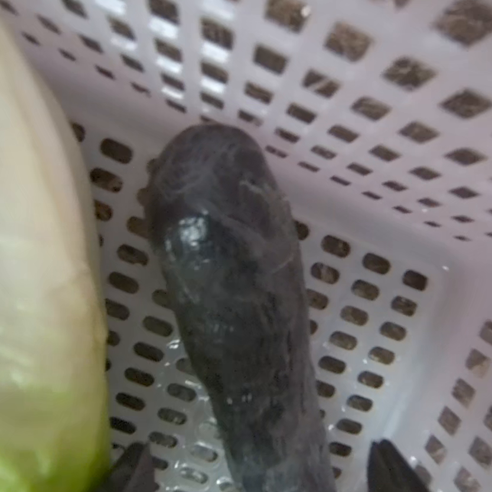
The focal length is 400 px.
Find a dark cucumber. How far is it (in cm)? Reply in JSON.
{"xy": [240, 312], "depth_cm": 9.5}
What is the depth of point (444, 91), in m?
0.066
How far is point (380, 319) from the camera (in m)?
0.144
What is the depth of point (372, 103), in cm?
7.7
